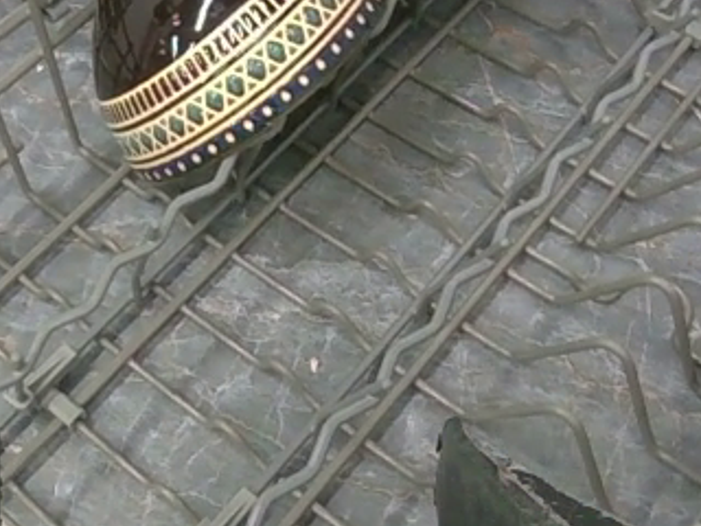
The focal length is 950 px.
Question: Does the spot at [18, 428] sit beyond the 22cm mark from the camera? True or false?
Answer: True.

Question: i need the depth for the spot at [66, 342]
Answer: Close to 32.8cm.

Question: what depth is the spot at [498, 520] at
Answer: The depth is 11.6cm.

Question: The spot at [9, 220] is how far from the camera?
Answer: Around 36.6cm.

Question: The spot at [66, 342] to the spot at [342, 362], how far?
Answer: It comes to 9.9cm.

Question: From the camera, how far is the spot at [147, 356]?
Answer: 33.8cm or so.

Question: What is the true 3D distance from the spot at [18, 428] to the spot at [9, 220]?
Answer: About 9.1cm apart.

